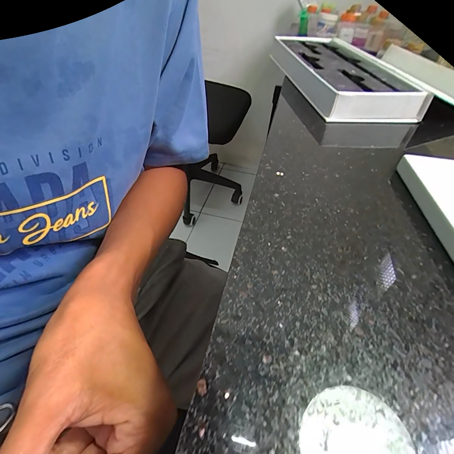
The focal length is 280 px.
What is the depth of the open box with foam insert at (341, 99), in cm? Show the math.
Edges: (270, 52), (416, 129)
Actual size: about 19.0 cm
Apparent size = sqrt((416 - 270)^2 + (129 - 52)^2) = 165 px
Depth = focal length * actual size / apparent size = 280 * 19.0 / 165 = 32.2 cm
